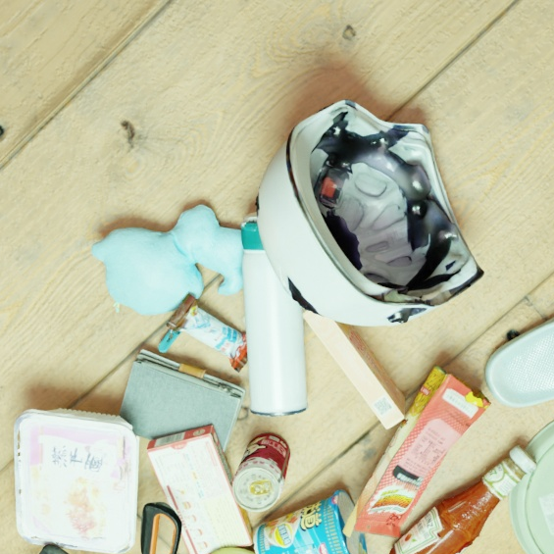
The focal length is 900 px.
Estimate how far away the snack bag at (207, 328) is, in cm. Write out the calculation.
Edge pixels: (161, 340), (246, 361)
True size across the view ~ 10.0 cm
Size in pixels = sqrt((246 - 161)**2 + (361 - 340)**2) = 88 px
Distance from the camera = focal length * true size / size in pixels = 900 * 10.0 / 88 = 102.3 cm
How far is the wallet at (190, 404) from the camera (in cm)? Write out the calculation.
Edge pixels: (126, 386), (234, 424)
True size across the view ~ 13.2 cm
Size in pixels = sqrt((234 - 126)**2 + (424 - 386)**2) = 114 px
Distance from the camera = focal length * true size / size in pixels = 900 * 13.2 / 114 = 104.2 cm
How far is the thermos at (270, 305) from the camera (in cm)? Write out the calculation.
Edge pixels: (254, 217), (267, 416)
True size across the view ~ 22.1 cm
Size in pixels = sqrt((267 - 254)**2 + (416 - 217)**2) = 199 px
Distance from the camera = focal length * true size / size in pixels = 900 * 22.1 / 199 = 99.9 cm
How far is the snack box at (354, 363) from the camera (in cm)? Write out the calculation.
Edge pixels: (310, 312), (395, 426)
True size across the view ~ 15.9 cm
Size in pixels = sqrt((395 - 310)**2 + (426 - 312)**2) = 142 px
Distance from the camera = focal length * true size / size in pixels = 900 * 15.9 / 142 = 100.8 cm
